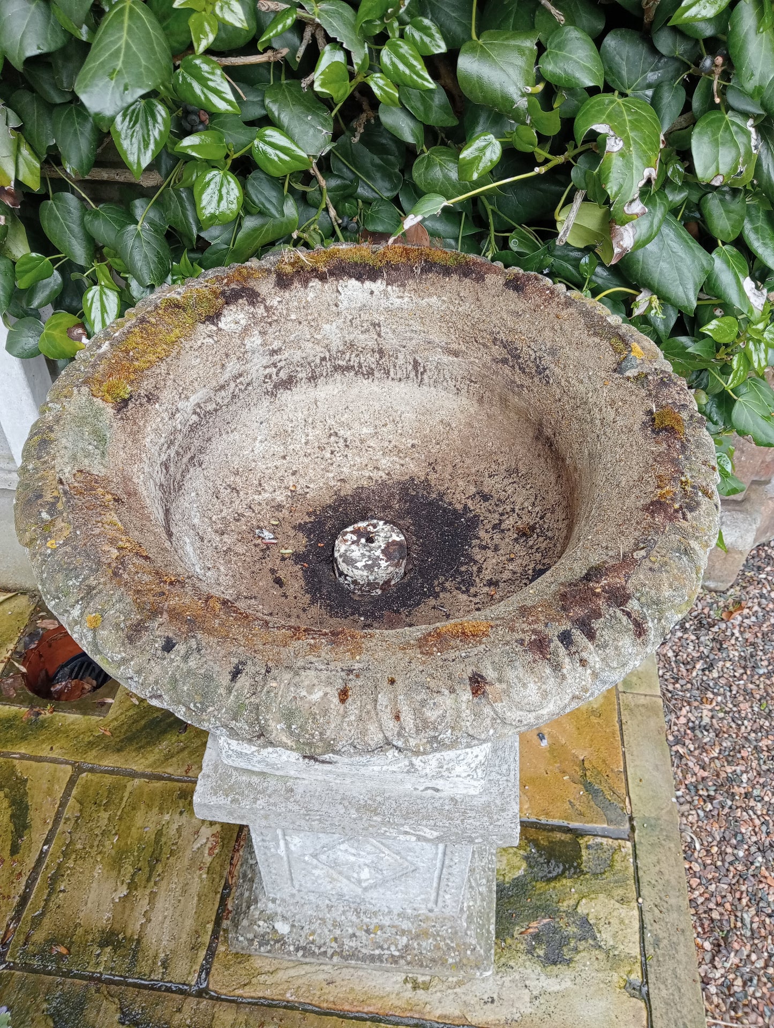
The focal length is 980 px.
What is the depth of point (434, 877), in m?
1.075
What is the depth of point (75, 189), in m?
1.209
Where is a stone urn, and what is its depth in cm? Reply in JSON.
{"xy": [366, 564], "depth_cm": 91.9}
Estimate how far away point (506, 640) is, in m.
0.717
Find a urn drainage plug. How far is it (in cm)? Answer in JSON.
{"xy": [369, 557], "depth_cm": 92.2}
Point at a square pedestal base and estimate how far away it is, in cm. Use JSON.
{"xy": [372, 921], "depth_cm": 113.4}
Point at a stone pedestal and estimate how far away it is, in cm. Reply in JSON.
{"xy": [367, 852], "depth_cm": 104.1}
